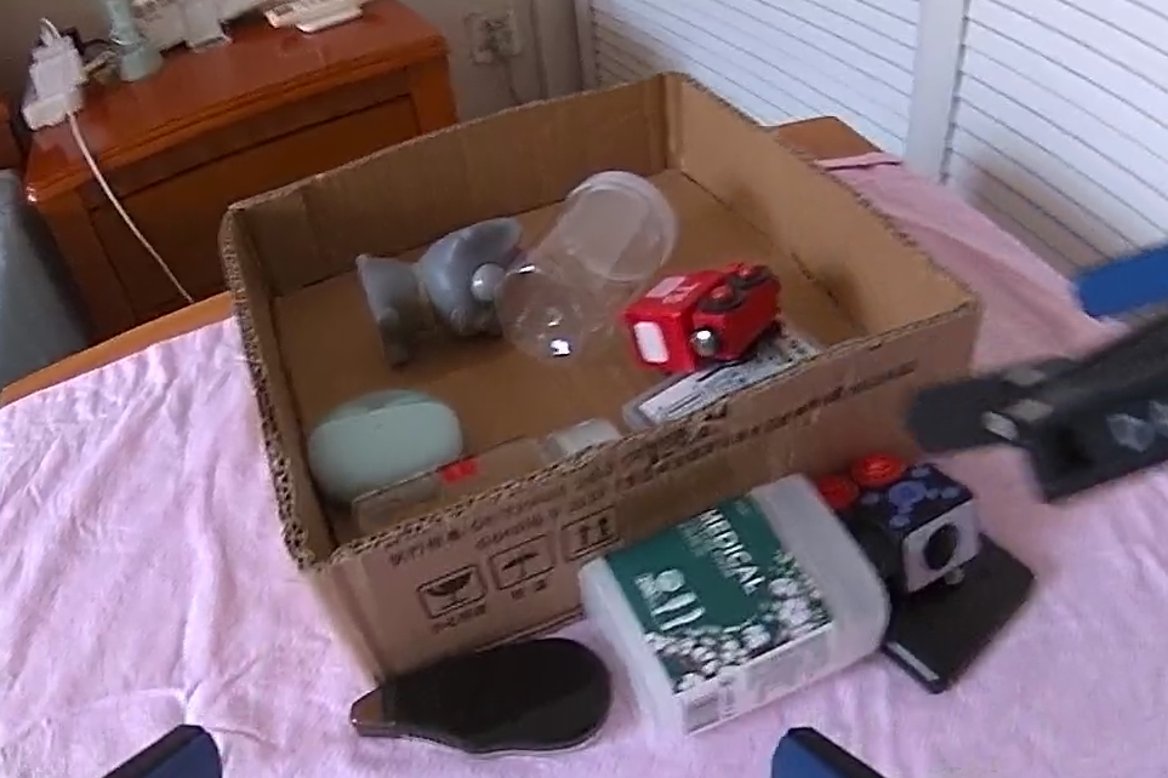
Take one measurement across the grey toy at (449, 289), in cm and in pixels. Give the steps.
Actual size: about 4.3 cm
Edges: (436, 240), (463, 336)
Apparent size = sqrt((463 - 436)^2 + (336 - 240)^2) = 100 px
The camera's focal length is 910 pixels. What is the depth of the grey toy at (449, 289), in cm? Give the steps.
Depth = focal length * actual size / apparent size = 910 * 4.3 / 100 = 39.1 cm
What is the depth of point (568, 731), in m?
0.285
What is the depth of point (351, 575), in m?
0.260
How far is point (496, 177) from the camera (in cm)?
45.6
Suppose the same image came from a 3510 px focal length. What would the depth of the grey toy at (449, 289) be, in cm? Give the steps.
Depth = focal length * actual size / apparent size = 3510 * 4.3 / 100 = 150.9 cm
